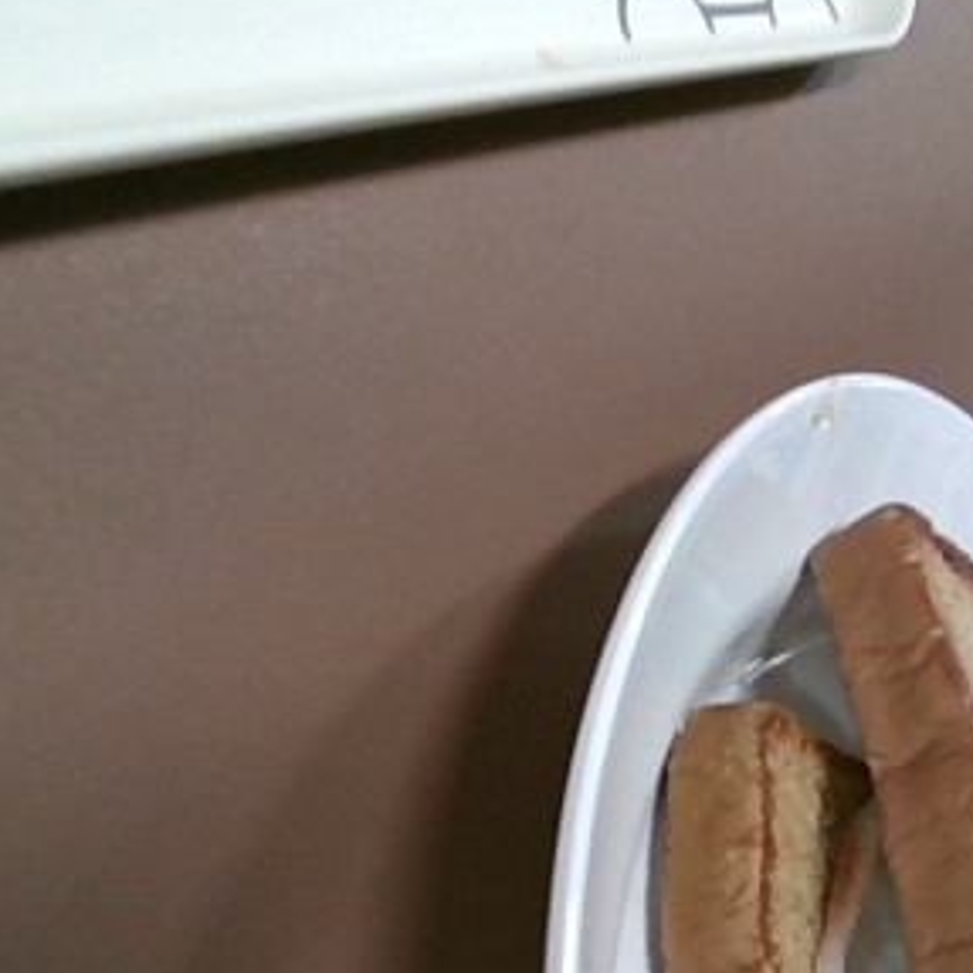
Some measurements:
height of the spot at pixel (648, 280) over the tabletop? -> 0.0 centimetres.
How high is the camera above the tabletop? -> 13.5 centimetres.
